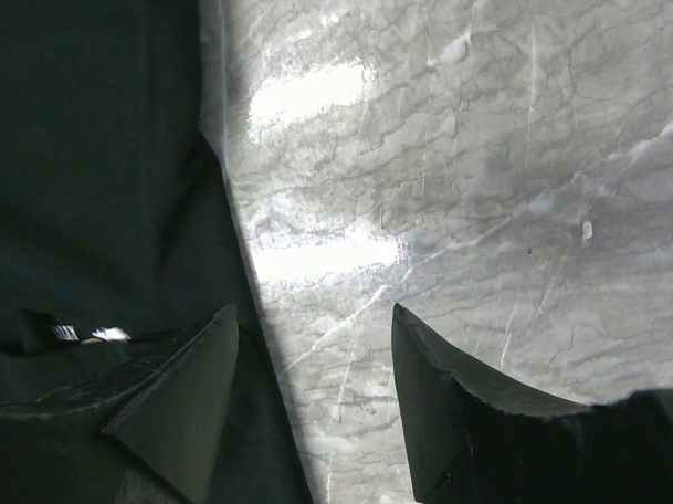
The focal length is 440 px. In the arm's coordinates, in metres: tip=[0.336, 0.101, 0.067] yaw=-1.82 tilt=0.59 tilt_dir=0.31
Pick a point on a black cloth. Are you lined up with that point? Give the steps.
Black cloth: at (100, 226)
Going straight down, the gripper lands at: (359, 260)
Offset right in the picture: about -0.129 m
Offset up in the picture: about 0.009 m
Picture right, in the arm's axes = (cos(yaw), sin(yaw)) = (cos(-1.82), sin(-1.82)) = (-0.247, -0.969)
Picture up, in the arm's axes = (-sin(yaw), cos(yaw)) = (0.969, -0.247)
Move = offset right * picture right + offset up * picture up = -0.129 * (-0.247, -0.969) + 0.009 * (0.969, -0.247) = (0.041, 0.123) m
Goal = tip + move = (0.336, 0.101) + (0.041, 0.123) = (0.377, 0.224) m
Distance to move = sqrt(0.041^2 + 0.123^2) = 0.130 m
Lined up (within 0.02 m)? 0.130 >= 0.02, so no
